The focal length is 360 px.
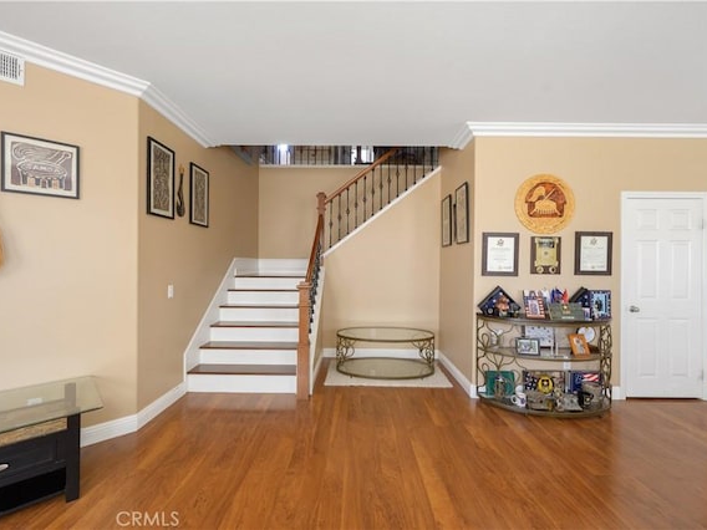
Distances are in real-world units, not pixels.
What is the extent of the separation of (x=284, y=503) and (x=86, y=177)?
2.74 m

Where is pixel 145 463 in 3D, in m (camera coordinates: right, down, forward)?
(-1.47, 1.40, 2.53)

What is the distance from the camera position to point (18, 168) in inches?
96.7

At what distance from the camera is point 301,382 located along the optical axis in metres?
3.72

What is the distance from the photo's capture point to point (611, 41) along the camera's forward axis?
7.58 feet

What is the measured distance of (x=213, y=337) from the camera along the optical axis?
4428 millimetres

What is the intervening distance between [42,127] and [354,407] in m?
3.40

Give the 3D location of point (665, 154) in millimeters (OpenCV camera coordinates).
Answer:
(3296, -1164, 3770)

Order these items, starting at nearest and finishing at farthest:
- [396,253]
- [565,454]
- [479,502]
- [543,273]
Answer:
1. [479,502]
2. [565,454]
3. [543,273]
4. [396,253]

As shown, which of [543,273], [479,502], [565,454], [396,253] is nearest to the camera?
[479,502]

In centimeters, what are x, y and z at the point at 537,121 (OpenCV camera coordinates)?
(186, -146, 362)

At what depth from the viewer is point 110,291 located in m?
2.86

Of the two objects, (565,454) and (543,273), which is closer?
(565,454)

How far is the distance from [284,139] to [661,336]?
15.4 feet

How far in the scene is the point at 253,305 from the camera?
4.88 meters

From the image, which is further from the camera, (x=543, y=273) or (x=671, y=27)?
(x=543, y=273)

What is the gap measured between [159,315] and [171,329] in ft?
0.87

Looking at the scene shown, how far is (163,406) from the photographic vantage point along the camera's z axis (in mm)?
3424

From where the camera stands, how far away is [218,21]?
217 centimetres

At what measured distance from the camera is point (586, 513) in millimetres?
2050

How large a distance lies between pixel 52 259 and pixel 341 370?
3.19 m

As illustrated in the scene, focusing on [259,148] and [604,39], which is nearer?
[604,39]

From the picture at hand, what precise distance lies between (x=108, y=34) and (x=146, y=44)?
0.21m
